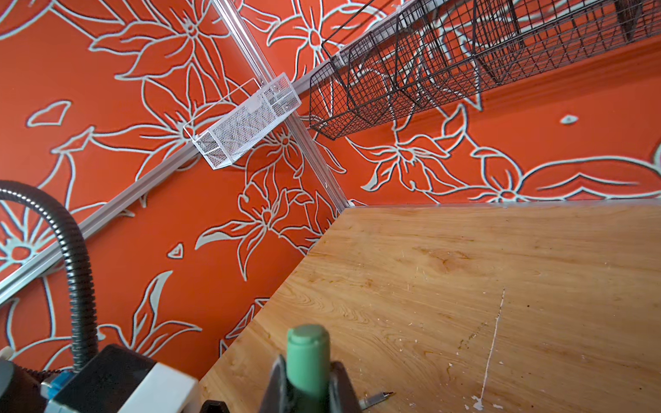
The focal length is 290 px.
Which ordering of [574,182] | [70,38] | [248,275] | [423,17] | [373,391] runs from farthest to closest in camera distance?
[248,275], [70,38], [574,182], [423,17], [373,391]

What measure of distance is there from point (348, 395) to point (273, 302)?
74.8 cm

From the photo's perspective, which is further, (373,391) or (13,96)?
(13,96)

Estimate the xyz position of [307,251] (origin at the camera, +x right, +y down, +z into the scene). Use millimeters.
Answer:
(-79, 140, 945)

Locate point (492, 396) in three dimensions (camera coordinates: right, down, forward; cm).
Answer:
(19.6, 21.8, 36.5)

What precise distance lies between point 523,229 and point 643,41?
0.904 feet

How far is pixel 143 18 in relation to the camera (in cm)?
66.6

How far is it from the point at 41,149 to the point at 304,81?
587 millimetres

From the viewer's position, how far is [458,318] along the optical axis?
1.537 feet

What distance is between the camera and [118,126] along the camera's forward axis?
0.63m

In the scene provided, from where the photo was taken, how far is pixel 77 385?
103mm

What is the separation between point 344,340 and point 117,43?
78.2 centimetres

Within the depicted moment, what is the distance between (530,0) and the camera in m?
0.42

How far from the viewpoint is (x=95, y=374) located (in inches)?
4.24

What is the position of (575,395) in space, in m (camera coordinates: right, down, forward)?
(0.264, 0.192, 0.330)

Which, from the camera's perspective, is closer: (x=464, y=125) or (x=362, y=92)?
(x=464, y=125)

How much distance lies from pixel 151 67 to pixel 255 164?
13.15 inches

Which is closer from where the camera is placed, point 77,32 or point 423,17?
point 423,17

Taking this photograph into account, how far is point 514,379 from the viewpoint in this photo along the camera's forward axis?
14.51 inches

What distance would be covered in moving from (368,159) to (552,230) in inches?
17.39

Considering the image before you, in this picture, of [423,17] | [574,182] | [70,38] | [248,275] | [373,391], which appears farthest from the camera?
[248,275]

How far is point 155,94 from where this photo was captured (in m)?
0.68

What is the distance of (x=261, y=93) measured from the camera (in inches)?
27.18
